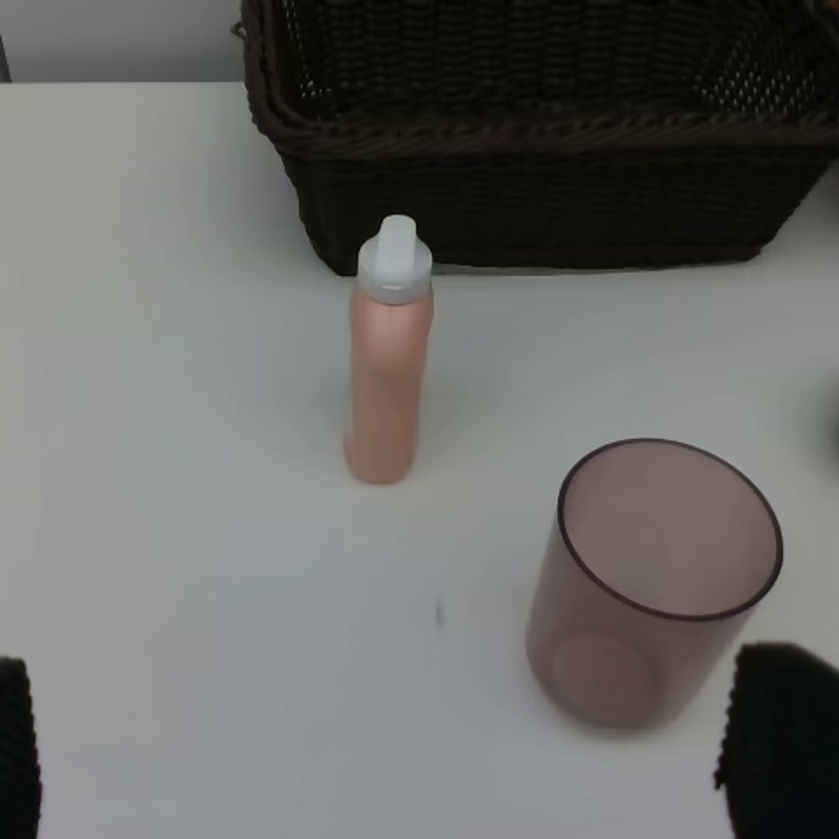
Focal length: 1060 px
Width of the pink bottle please.
[a] 19.8cm
[b] 5.6cm
[c] 10.5cm
[d] 3.0cm

[d]

For this image, determine the depth of the pink bottle.
[a] 90.3cm
[b] 41.4cm

[b]

